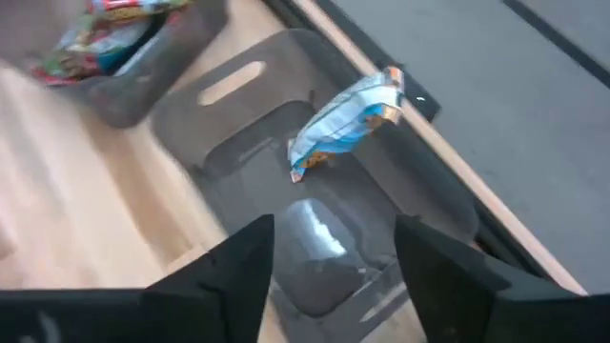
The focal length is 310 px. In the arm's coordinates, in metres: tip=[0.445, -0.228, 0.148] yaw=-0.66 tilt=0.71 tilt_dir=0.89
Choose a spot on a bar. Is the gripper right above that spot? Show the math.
Bar: pixel (348, 120)
Going straight down, the gripper lands at: (315, 262)
Gap right in the image ≈ 0.019 m
Gap up in the image ≈ 0.087 m
Image right, in the arm's axes = (cos(yaw), sin(yaw)) = (cos(-0.66), sin(-0.66)) = (0.790, -0.613)
Image up, in the arm's axes = (-sin(yaw), cos(yaw)) = (0.613, 0.790)
Move = gap right × image right + gap up × image up = 0.019 × (0.790, -0.613) + 0.087 × (0.613, 0.790) = (0.068, 0.057) m
New position = tip + move = (0.445, -0.228) + (0.068, 0.057) = (0.513, -0.171) m
Length of the move = √(0.068² + 0.057²) = 0.089 m
Lined up (within 0.02 m)? 0.089 ≥ 0.02, so no
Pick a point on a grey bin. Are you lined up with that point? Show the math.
Grey bin: pixel (430, 206)
Going straight down, the gripper lands at: (315, 262)
Gap right in the image ≈ 0.093 m
Gap up in the image ≈ 0.043 m
Image right, in the arm's axes = (cos(yaw), sin(yaw)) = (cos(-0.66), sin(-0.66)) = (0.790, -0.613)
Image up, in the arm's axes = (-sin(yaw), cos(yaw)) = (0.613, 0.790)
Move = gap right × image right + gap up × image up = 0.093 × (0.790, -0.613) + 0.043 × (0.613, 0.790) = (0.100, -0.023) m
New position = tip + move = (0.445, -0.228) + (0.100, -0.023) = (0.545, -0.251) m
Length of the move = √(0.100² + (-0.023)²) = 0.103 m
Lined up (within 0.02 m)? 0.103 ≥ 0.02, so no
